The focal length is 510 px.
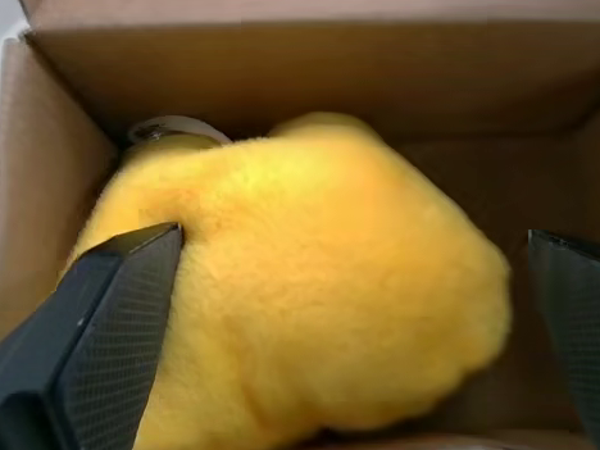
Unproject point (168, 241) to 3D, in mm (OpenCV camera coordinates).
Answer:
(-23, 3, 92)

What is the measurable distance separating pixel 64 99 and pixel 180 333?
6.9cm

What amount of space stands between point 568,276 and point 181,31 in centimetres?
9.7

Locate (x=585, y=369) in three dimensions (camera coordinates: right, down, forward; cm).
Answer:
(4.6, 2.3, 7.9)

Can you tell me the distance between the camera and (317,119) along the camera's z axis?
12.2 centimetres

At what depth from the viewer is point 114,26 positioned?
0.12 meters

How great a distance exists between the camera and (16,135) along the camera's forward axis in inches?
4.15

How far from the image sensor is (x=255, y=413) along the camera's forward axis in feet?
0.32

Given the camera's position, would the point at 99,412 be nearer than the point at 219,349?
Yes

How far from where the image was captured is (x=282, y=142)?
109mm

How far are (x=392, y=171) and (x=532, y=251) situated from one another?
0.03 meters

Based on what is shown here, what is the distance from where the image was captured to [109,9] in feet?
0.39

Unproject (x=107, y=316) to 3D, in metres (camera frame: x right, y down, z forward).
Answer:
(-0.026, 0.012, 0.069)

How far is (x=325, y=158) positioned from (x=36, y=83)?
67mm

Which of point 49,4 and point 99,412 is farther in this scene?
point 49,4

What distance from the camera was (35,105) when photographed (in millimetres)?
112

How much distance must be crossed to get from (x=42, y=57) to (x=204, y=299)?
2.85 inches

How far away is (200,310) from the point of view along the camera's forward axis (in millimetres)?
93

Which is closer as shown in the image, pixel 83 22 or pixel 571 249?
pixel 571 249

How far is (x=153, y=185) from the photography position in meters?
0.11
